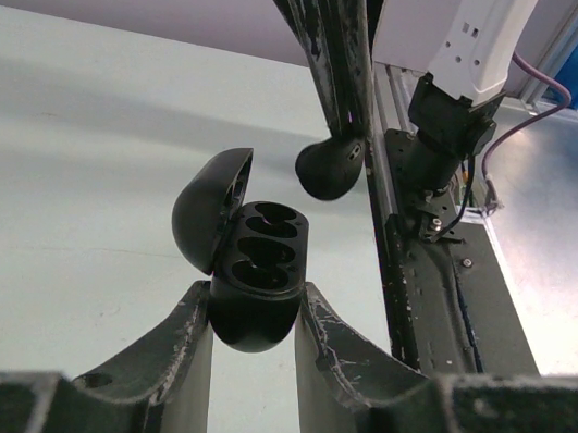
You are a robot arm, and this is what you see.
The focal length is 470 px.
Compute the depth of the spot at (205, 333) in camera coordinates. Report lengths in cm. -> 10.8 centimetres.
For this image, determine the depth of the spot at (475, 22). Report lengths in cm. -> 44.3 centimetres.
Judging by depth only, is the spot at (477, 16) nearer to the viewer than the spot at (192, 312)? -> No.
closest to cam between the spot at (439, 273) and the spot at (62, 44)? -> The spot at (439, 273).
